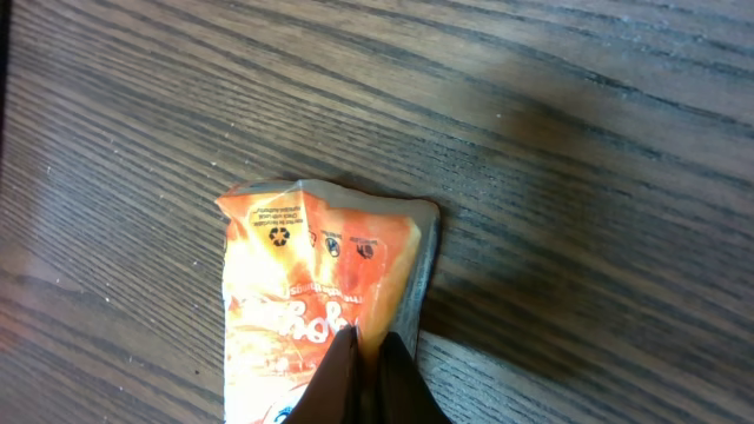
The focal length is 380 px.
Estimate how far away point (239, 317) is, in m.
0.111
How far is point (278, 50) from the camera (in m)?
0.107
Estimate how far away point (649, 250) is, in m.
0.082
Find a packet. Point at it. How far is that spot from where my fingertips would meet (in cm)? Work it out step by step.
Where the fingertips would meet: pixel (372, 350), depth ≈ 9.5 cm
Packet: pixel (331, 246), depth ≈ 9.5 cm
Ahead = object depth − fingertip depth = 9.5 − 9.5 = 0.0 cm
Right of the fingertips ≈ -1.0 cm
Down from the fingertips ≈ -2.6 cm
Total distance = √(ahead² + right² + down²) = √(0.0² + (-1.0)² + (-2.6)²) = 2.8 cm
